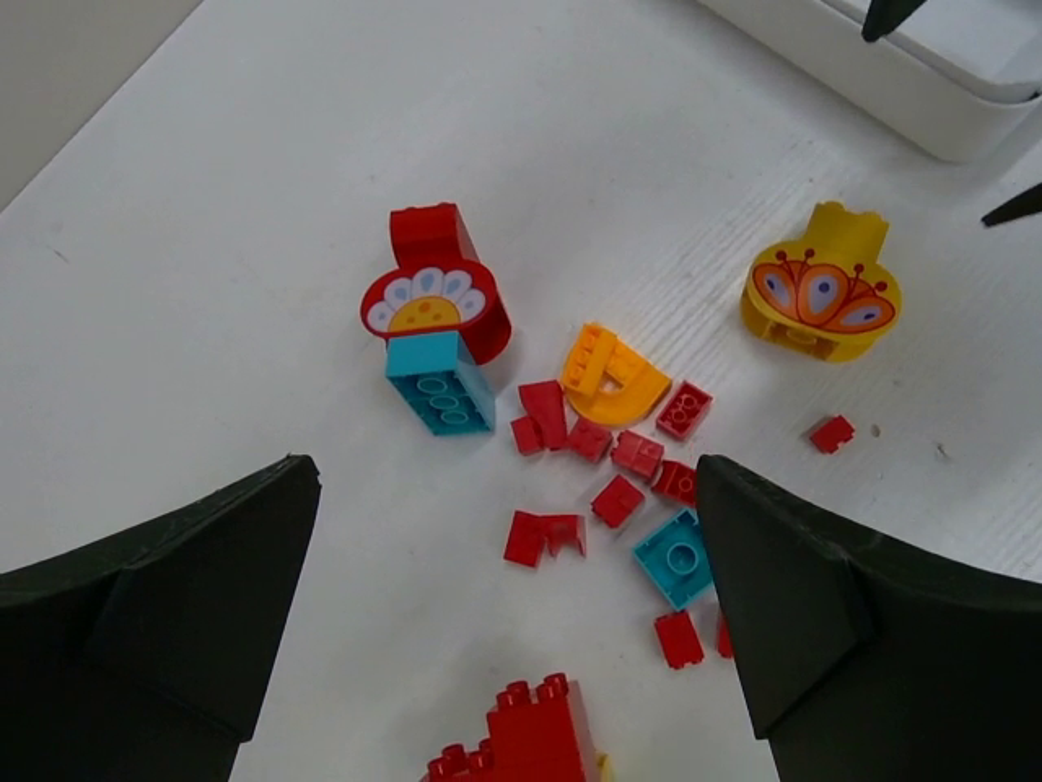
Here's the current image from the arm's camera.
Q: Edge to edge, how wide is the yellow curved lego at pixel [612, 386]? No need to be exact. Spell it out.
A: forty-six millimetres
